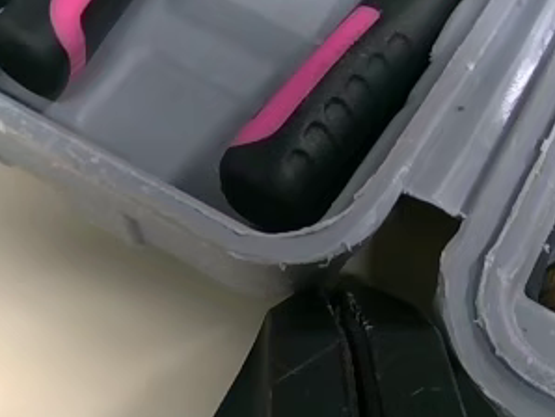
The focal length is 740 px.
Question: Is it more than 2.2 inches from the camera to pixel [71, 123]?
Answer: yes

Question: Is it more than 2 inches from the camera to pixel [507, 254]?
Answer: yes

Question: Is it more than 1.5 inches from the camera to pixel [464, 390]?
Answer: yes

